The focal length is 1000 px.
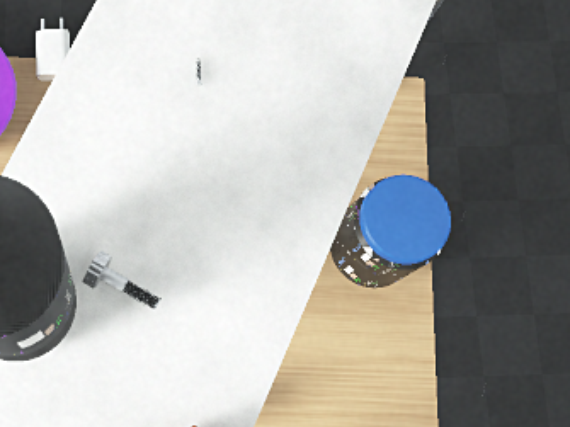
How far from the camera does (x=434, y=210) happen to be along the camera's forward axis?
0.874 metres

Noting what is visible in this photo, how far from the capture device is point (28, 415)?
0.632m

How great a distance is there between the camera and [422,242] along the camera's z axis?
2.840ft

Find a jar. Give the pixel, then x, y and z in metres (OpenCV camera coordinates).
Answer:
(392, 232), at (0.090, 0.015, 0.863)

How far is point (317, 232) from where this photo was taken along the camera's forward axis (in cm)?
68.8

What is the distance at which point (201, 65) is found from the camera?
702mm

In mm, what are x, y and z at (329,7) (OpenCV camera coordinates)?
(32, -150, 727)

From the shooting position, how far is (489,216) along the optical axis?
1023 millimetres

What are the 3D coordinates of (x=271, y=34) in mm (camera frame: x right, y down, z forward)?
(-9, -128, 715)

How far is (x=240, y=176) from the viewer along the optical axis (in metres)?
0.688

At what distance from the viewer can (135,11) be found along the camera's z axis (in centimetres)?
70.3
